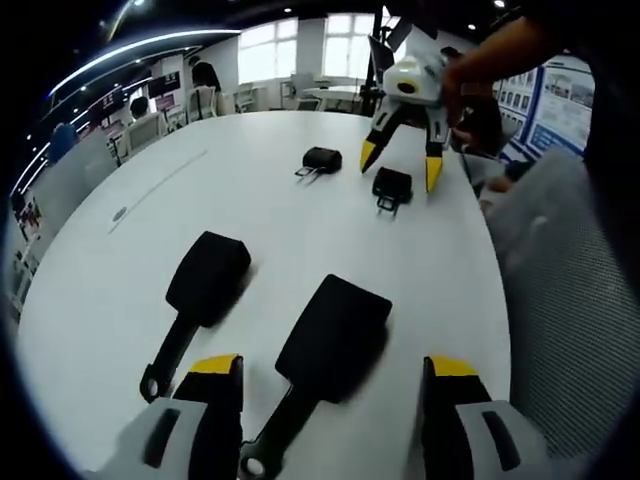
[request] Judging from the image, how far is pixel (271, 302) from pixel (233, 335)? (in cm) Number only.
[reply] 4.0
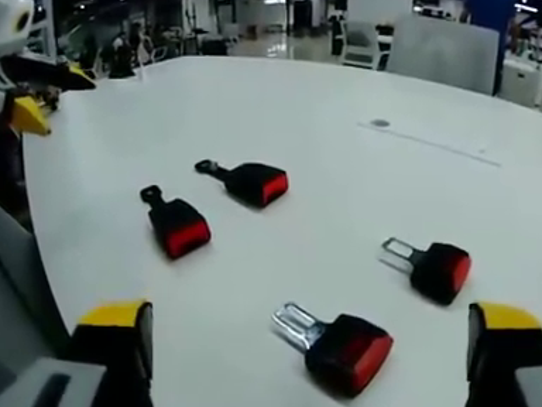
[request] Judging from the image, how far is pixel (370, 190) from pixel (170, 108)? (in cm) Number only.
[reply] 58.5
